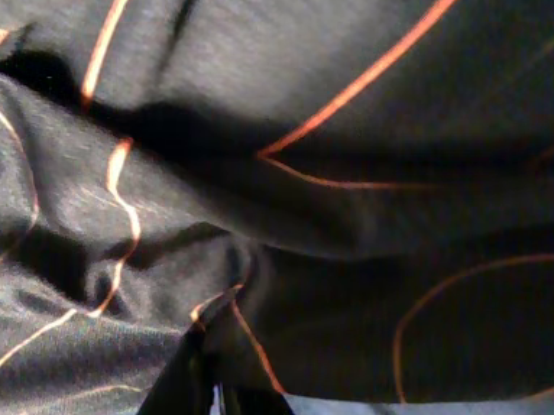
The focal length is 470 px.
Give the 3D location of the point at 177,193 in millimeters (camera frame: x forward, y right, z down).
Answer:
(69, -15, -2)

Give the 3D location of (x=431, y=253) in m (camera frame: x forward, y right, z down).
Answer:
(0.077, 0.024, 0.007)

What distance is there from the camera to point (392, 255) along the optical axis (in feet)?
0.25

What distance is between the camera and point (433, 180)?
0.236 ft

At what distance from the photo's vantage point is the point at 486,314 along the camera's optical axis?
8.0 cm

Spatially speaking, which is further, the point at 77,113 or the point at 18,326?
the point at 18,326

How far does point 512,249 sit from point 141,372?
0.07 m

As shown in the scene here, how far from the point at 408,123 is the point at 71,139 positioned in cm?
4.8

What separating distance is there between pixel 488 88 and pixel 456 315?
3.6cm

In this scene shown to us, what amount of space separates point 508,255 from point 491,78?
1.12 inches

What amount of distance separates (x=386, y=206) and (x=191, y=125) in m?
0.03

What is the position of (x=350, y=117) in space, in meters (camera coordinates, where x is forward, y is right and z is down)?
(0.067, 0.010, -0.012)

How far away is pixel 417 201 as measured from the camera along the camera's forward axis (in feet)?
0.24

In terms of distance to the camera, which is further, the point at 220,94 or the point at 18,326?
the point at 18,326

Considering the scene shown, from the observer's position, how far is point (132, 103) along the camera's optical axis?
64 mm

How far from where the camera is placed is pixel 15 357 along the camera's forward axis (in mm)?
91

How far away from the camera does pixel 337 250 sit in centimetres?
7.4

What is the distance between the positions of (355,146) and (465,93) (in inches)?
0.61

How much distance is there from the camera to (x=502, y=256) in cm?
7.7

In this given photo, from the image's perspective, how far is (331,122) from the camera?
67 millimetres
